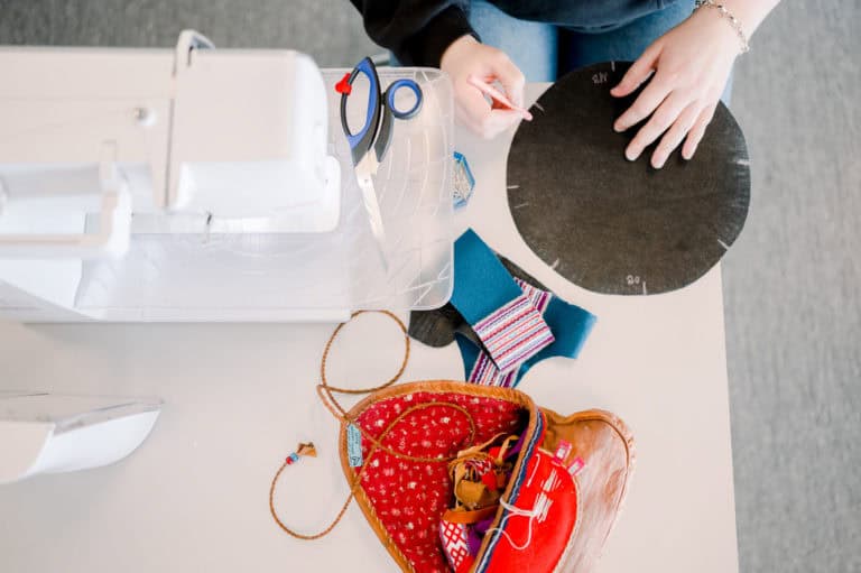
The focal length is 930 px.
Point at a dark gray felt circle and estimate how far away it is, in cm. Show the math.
Position in the image: (620, 193)
Endpoints: (512, 144), (734, 240)
Size in pixels = √((734 − 512)² + (240 − 144)²) = 242 px
Physical size ≈ 32.3 cm
Distance from the camera = focal length × physical size / size in pixels = 930 × 32.3 / 242 = 124.1 cm
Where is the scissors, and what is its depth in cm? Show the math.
Position in the image: (376, 136)
Endpoints: (376, 66), (382, 264)
Size in pixels = √((382 − 376)² + (264 − 66)²) = 198 px
Physical size ≈ 21.0 cm
Distance from the camera = focal length × physical size / size in pixels = 930 × 21.0 / 198 = 98.6 cm
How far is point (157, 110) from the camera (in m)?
0.90
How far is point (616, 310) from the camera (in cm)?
121.3
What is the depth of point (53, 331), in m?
1.21
